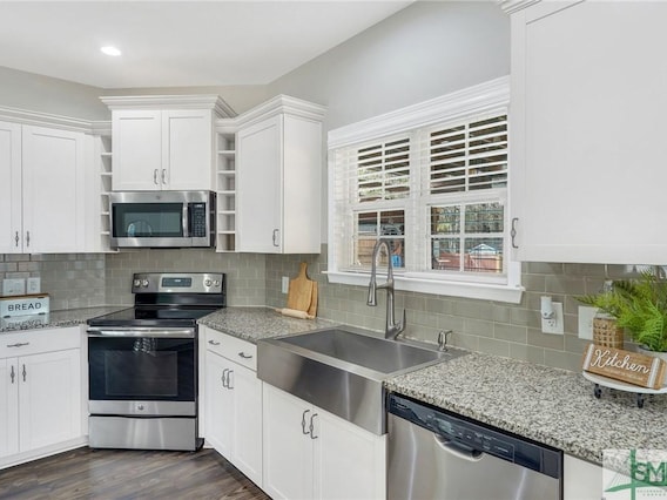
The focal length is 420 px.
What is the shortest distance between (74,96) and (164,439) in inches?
107

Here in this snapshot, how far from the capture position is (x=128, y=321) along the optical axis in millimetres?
2882

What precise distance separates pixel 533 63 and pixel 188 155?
2420mm

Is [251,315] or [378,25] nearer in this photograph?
[378,25]

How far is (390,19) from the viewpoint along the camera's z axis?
2385 millimetres

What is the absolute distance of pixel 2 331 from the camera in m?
2.67

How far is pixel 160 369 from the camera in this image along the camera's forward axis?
9.37ft

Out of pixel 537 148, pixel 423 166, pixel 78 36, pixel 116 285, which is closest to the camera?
pixel 537 148

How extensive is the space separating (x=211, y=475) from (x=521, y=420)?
6.96ft

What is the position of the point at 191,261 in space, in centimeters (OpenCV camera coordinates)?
(-115, 9, 350)

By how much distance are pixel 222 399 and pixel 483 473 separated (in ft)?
5.89

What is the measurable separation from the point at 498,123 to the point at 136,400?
9.08 feet

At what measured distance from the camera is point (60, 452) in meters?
2.91

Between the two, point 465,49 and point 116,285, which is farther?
point 116,285

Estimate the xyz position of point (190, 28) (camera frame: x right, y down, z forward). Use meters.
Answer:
(-0.86, -1.34, 2.59)

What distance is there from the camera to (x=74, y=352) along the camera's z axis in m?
2.94

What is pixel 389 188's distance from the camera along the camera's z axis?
96.1 inches

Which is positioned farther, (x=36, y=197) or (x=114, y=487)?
(x=36, y=197)

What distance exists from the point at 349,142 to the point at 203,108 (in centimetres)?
120

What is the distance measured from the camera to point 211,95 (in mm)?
3068

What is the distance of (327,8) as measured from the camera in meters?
2.34

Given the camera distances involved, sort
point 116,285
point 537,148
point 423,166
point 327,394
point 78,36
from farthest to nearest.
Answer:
point 116,285 → point 78,36 → point 423,166 → point 327,394 → point 537,148

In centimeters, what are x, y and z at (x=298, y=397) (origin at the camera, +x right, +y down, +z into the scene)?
(-16, 68, 195)
